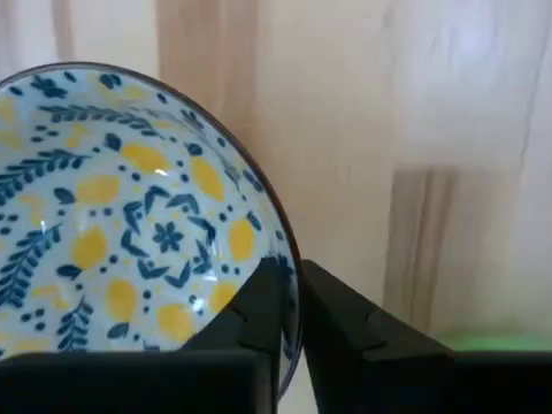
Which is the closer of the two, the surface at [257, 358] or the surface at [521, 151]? That's the surface at [257, 358].
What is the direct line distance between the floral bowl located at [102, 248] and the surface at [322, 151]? They're about 3.7 inches apart.
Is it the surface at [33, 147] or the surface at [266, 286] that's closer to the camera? That would be the surface at [266, 286].
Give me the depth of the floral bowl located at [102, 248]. Estimated at 5.6 inches.
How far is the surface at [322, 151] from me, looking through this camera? Roughly 5.6 inches.
